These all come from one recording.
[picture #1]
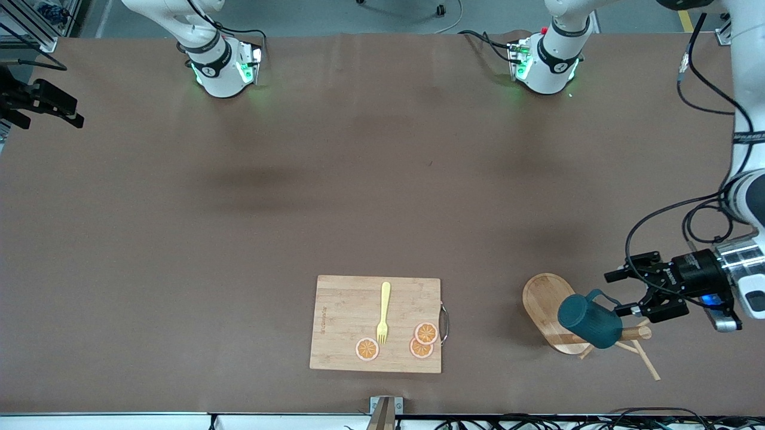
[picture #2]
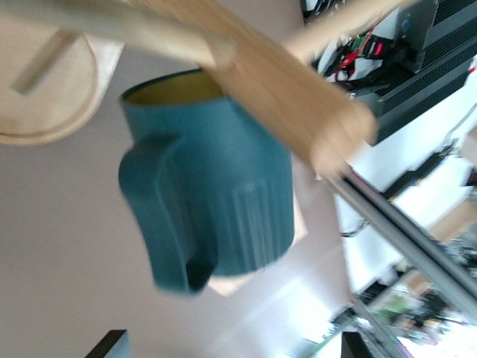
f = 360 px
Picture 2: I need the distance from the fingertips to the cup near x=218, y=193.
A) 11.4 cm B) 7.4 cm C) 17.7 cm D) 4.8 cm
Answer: B) 7.4 cm
